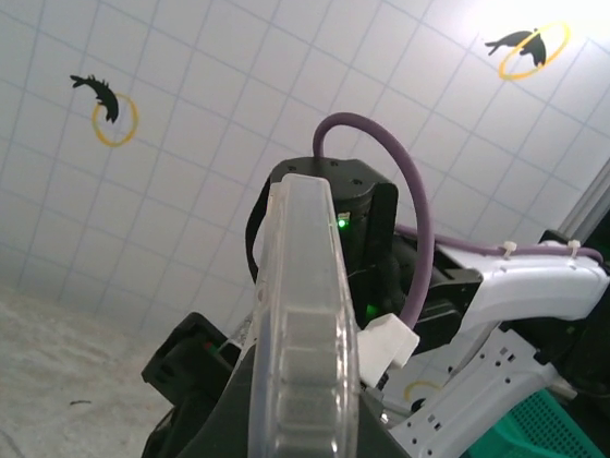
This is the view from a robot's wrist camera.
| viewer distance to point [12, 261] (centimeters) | 69 |
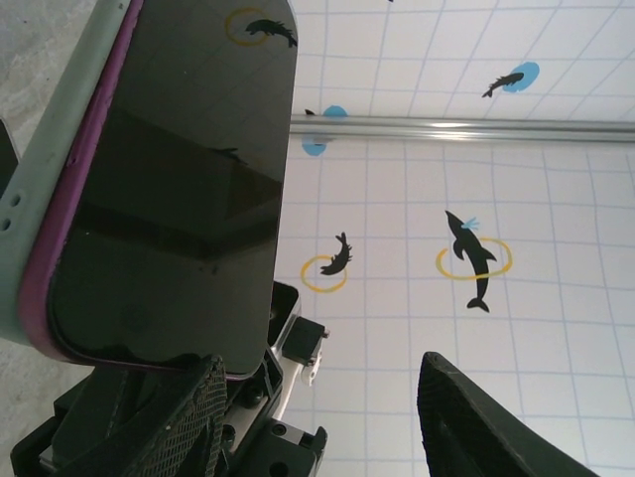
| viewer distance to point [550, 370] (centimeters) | 63 |
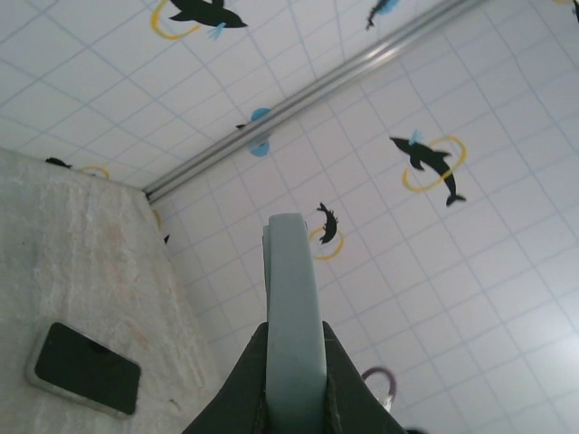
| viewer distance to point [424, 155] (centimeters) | 71 |
